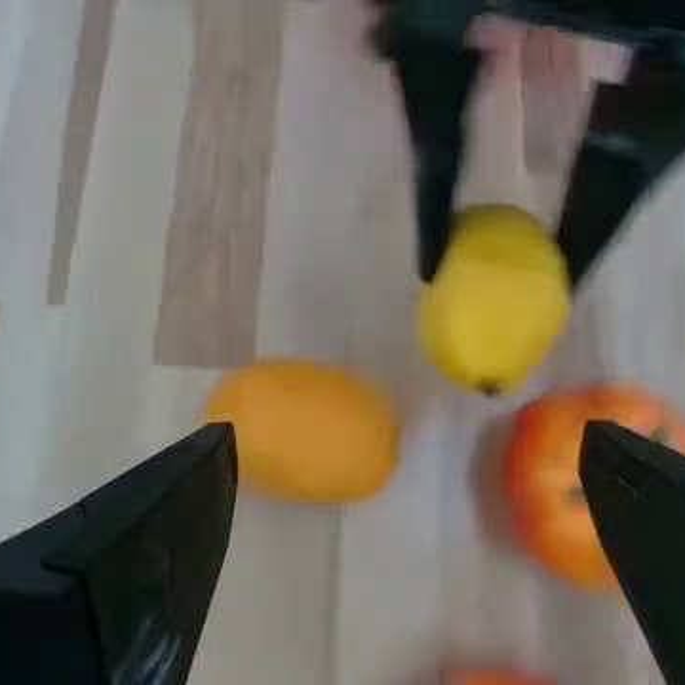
[request] If you read the photo like a line of English text, does the orange tomato located at [545, 493] come before or after the middle?
[reply] After.
[request] If someone looks at a mirrored copy of this photo, which side, left or right, should they search for the orange tomato located at [545, 493]?
[reply] Left.
